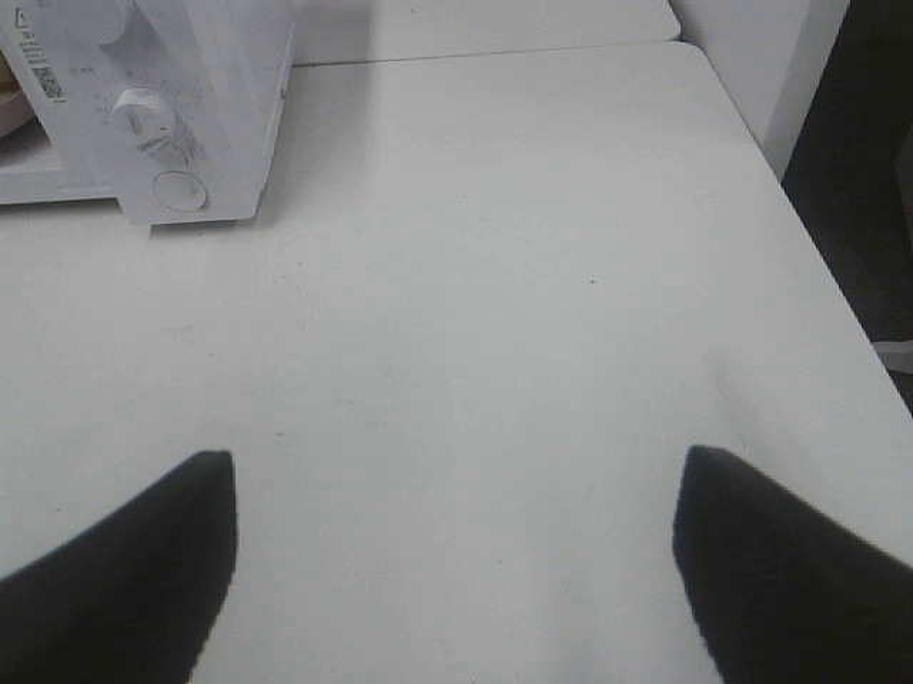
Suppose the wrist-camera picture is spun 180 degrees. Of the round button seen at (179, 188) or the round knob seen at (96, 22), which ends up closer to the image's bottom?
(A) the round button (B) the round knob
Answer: B
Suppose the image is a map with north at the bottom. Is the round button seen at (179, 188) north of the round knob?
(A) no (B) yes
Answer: B
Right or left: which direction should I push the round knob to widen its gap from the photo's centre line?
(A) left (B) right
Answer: A
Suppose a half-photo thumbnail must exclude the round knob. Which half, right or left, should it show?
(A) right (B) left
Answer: A
